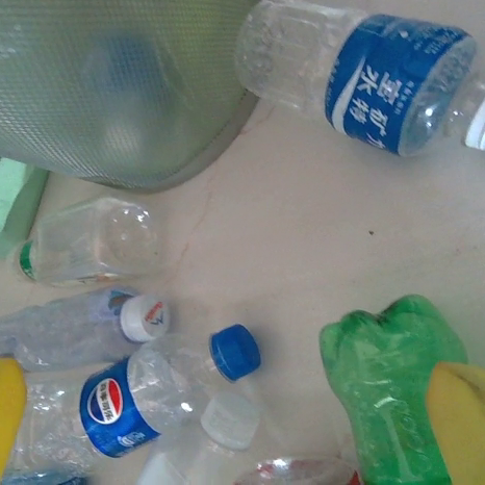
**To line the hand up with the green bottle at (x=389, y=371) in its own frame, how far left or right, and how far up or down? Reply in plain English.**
To center the green bottle at (x=389, y=371) on the tool axis, the gripper moves 69 mm right and 55 mm down.

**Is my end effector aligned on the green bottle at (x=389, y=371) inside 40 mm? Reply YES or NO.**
NO

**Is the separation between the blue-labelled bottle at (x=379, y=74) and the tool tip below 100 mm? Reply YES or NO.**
NO

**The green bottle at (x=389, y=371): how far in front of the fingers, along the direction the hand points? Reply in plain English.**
Roughly 58 mm.

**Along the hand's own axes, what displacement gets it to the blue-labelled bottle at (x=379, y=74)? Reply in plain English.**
Go 71 mm right, 54 mm up and 135 mm forward.

